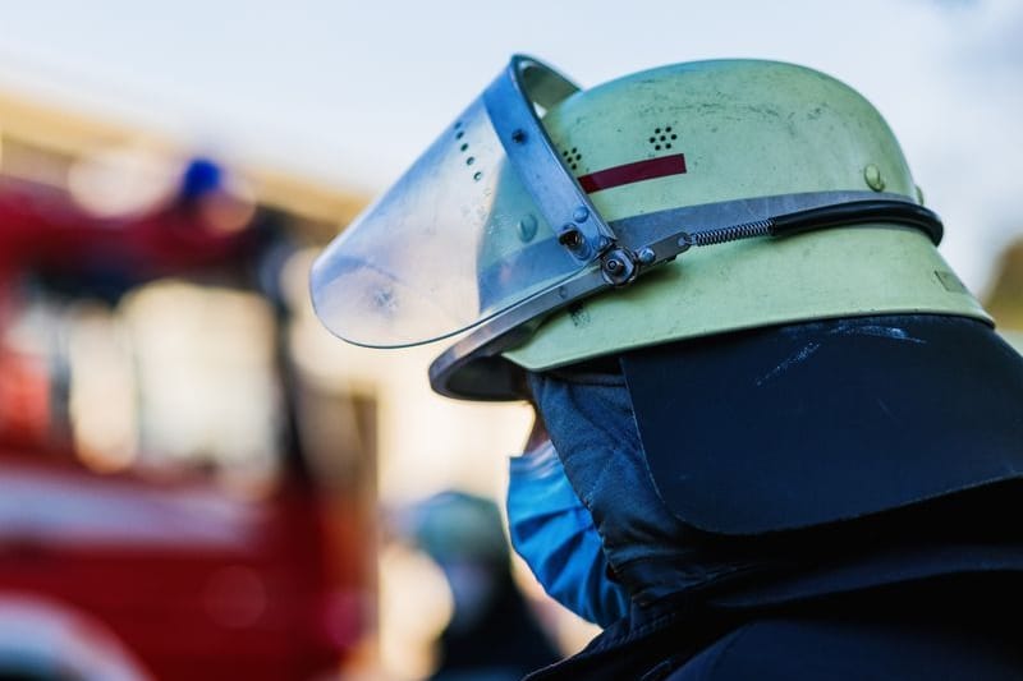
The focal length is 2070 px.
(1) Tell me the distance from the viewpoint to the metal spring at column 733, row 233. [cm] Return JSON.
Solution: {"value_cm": 110.0}
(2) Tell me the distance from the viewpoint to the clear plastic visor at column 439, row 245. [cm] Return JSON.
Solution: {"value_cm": 121.2}
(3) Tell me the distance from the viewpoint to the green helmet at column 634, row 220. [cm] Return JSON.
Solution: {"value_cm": 112.7}
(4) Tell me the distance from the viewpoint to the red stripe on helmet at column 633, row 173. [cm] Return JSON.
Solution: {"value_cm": 113.8}
